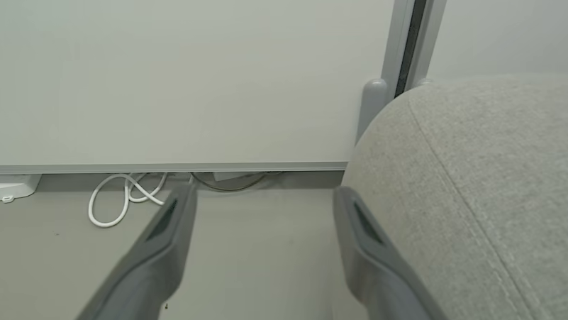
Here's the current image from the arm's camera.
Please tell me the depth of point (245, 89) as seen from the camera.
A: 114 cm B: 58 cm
B
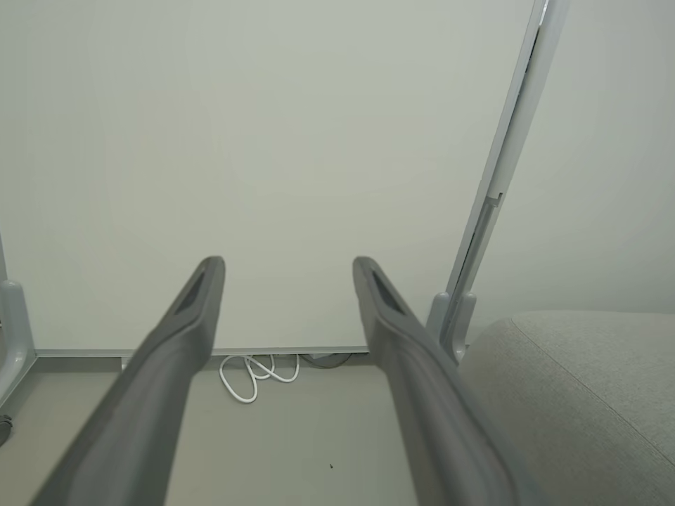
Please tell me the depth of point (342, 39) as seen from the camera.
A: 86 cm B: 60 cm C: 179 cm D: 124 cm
B
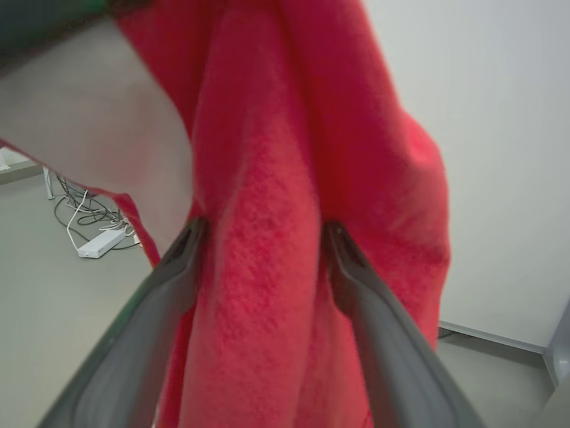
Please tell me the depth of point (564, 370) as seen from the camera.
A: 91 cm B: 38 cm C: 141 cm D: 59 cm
D
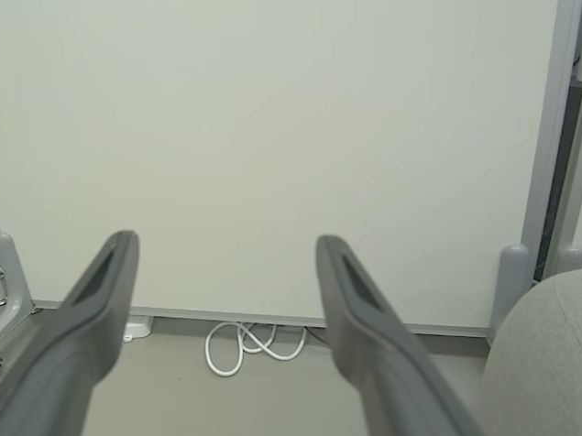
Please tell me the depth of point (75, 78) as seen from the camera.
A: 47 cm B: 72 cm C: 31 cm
B
